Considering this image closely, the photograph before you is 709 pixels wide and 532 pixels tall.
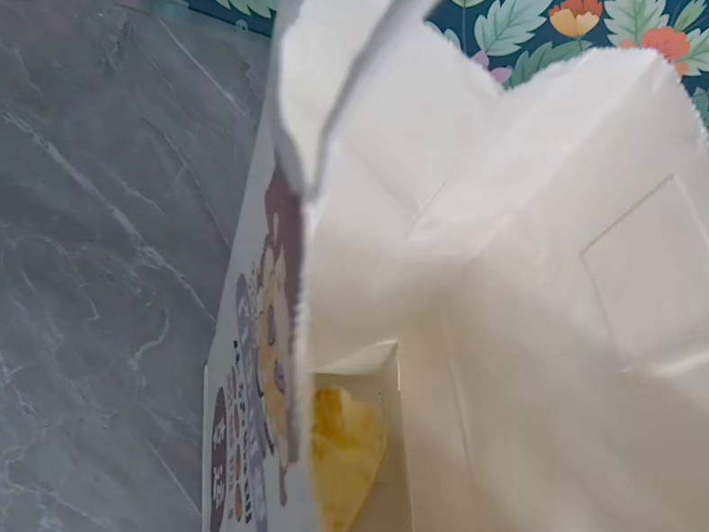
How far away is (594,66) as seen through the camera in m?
0.170

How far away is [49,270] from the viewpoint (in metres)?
0.368

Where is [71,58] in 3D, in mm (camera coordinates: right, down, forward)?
(-190, -128, 439)

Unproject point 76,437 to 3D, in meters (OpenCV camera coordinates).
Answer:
(-0.149, 0.089, 0.331)

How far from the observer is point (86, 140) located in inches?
16.31

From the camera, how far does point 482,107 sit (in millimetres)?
180

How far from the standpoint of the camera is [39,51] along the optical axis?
43.4 cm

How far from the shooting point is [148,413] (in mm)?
347

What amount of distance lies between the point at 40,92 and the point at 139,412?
0.699ft

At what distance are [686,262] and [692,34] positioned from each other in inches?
15.78

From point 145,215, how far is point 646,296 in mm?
321

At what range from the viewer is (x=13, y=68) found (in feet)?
1.386

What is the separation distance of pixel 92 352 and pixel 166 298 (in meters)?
0.051

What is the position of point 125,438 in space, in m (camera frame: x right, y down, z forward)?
(-0.126, 0.091, 0.337)

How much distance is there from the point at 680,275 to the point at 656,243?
0.011m

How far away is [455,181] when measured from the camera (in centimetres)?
20.0

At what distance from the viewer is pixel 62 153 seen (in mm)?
405
